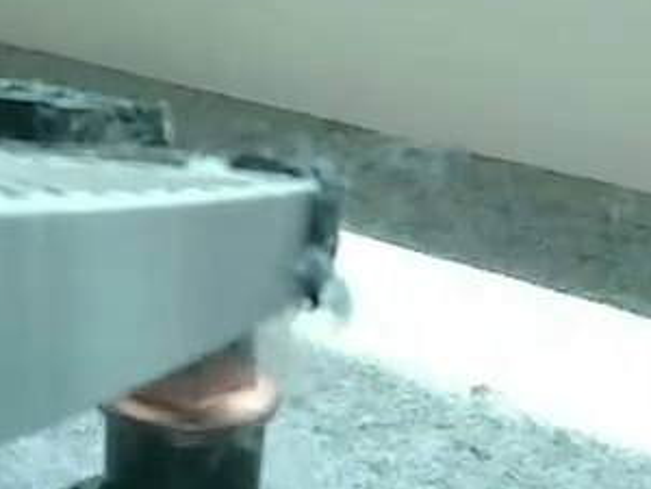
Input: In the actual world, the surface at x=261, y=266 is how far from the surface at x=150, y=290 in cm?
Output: 1.5 cm
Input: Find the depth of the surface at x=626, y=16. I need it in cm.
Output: 43.7 cm
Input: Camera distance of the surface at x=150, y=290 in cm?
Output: 8.1 cm
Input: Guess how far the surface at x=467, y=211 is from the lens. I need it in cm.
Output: 44.0 cm
